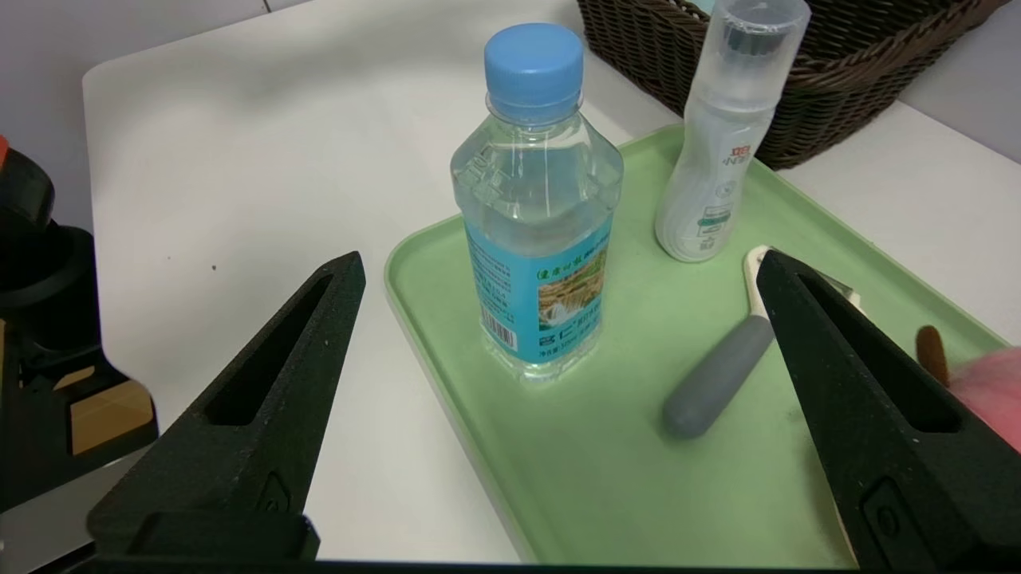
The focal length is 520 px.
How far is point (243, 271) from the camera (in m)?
0.351
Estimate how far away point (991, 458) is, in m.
0.067
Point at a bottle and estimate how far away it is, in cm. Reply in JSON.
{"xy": [537, 168], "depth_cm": 18.5}
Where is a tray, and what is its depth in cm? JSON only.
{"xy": [615, 495], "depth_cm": 24.6}
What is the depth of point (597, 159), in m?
0.195
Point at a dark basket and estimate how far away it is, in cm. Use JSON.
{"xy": [859, 84], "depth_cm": 28.6}
